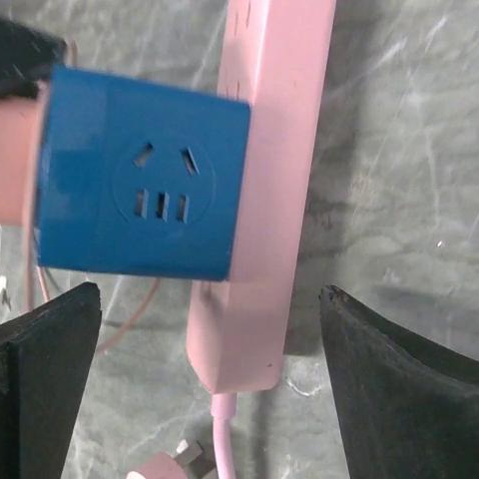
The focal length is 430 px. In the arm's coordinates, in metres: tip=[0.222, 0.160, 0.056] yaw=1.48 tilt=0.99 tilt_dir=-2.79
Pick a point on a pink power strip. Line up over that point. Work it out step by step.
Pink power strip: pixel (277, 34)
Going straight down, the gripper lands at: (213, 290)
Error right in the picture ≈ 0.026 m
Error up in the picture ≈ 0.083 m
Picture right, in the arm's axes = (cos(yaw), sin(yaw)) = (cos(1.48), sin(1.48)) = (0.091, 0.996)
Picture up, in the arm's axes = (-sin(yaw), cos(yaw)) = (-0.996, 0.091)
Move = error right × picture right + error up × picture up = 0.026 × (0.091, 0.996) + 0.083 × (-0.996, 0.091) = (-0.080, 0.033) m
Target = tip + move = (0.222, 0.160) + (-0.080, 0.033) = (0.142, 0.193) m
Distance to move = √((-0.080)² + 0.033²) = 0.087 m
Lined up already (within 0.02 m)? 0.087 ≥ 0.02, so no
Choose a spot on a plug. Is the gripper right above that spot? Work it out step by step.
Plug: pixel (145, 140)
Going straight down, the gripper lands at: (213, 290)
Error right in the picture ≈ -0.002 m
Error up in the picture ≈ 0.047 m
Picture right, in the arm's axes = (cos(yaw), sin(yaw)) = (cos(1.48), sin(1.48)) = (0.091, 0.996)
Picture up, in the arm's axes = (-sin(yaw), cos(yaw)) = (-0.996, 0.091)
Move = error right × picture right + error up × picture up = -0.002 × (0.091, 0.996) + 0.047 × (-0.996, 0.091) = (-0.047, 0.002) m
Target = tip + move = (0.222, 0.160) + (-0.047, 0.002) = (0.175, 0.162) m
Distance to move = √((-0.047)² + 0.002²) = 0.047 m
Lined up (within 0.02 m)? 0.047 ≥ 0.02, so no
